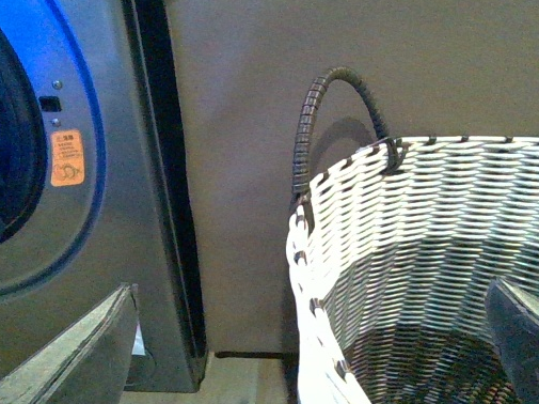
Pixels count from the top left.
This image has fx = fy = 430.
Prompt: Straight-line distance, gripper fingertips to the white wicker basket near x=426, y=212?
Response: 38.9 cm in a straight line.

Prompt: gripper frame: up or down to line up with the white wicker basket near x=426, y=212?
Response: Shift down.

